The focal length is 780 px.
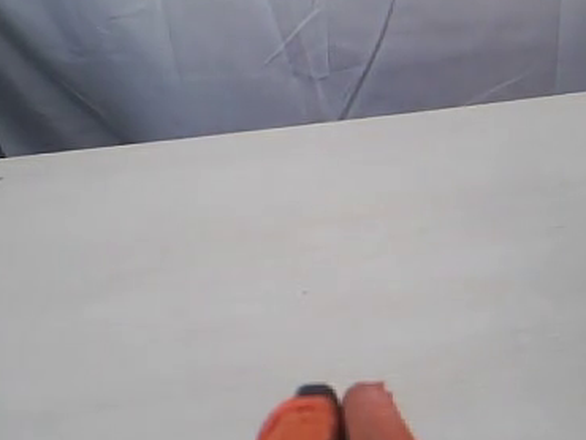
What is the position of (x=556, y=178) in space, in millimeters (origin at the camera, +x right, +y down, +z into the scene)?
(194, -31, 566)

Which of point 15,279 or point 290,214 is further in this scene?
point 290,214

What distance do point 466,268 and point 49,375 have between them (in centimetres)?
24.7

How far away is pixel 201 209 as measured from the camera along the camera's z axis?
1.861 ft

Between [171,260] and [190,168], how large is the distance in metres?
0.136

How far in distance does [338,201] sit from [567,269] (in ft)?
0.563

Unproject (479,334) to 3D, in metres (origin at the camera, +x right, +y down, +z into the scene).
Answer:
(0.101, 0.062, 0.418)

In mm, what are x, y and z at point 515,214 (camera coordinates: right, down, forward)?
(152, -4, 524)

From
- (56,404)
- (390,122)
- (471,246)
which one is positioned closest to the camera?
(56,404)

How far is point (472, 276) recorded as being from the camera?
1.527 feet

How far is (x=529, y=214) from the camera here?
522 millimetres

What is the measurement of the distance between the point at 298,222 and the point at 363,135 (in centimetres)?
15.2

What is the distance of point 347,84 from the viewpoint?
81.7 centimetres

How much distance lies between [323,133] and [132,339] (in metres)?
0.293

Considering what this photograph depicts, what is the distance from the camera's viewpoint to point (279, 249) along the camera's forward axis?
511 millimetres

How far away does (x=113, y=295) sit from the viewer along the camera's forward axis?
48.3 cm

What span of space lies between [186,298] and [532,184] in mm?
264

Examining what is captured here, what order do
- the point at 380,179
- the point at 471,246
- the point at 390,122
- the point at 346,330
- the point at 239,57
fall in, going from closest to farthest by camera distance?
the point at 346,330
the point at 471,246
the point at 380,179
the point at 390,122
the point at 239,57

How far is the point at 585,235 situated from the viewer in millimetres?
495

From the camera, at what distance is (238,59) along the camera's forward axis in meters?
0.800

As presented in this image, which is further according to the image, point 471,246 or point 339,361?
point 471,246

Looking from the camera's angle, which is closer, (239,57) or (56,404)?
(56,404)

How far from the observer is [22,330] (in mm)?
460
